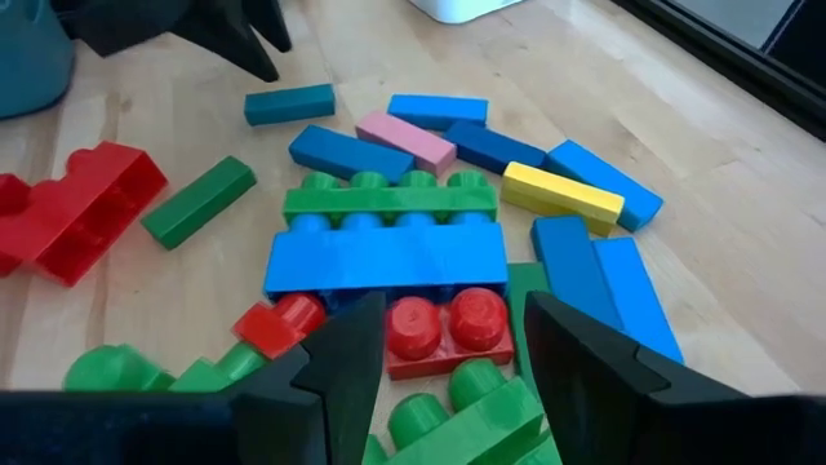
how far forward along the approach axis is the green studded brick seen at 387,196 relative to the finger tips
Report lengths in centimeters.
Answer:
The green studded brick seen at 387,196 is 14.5 cm ahead.
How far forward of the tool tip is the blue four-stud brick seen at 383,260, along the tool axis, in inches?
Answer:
About 4.2 in along the axis.
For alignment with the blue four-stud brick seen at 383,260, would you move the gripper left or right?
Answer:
Confirmed: left.
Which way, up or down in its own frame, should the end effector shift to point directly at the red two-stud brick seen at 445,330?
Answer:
To aim directly at the red two-stud brick seen at 445,330, the end effector must shift, in its own frame, down.
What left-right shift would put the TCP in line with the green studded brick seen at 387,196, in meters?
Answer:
Close to 0.028 m left.
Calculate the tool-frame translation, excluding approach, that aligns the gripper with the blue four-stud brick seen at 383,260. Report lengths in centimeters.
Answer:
In the tool frame, pointing the fingers straight at the blue four-stud brick seen at 383,260 calls for a shift of 2.8 cm left and 3.4 cm down.
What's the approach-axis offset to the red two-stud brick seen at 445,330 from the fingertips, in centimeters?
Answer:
Around 8.3 cm to go.
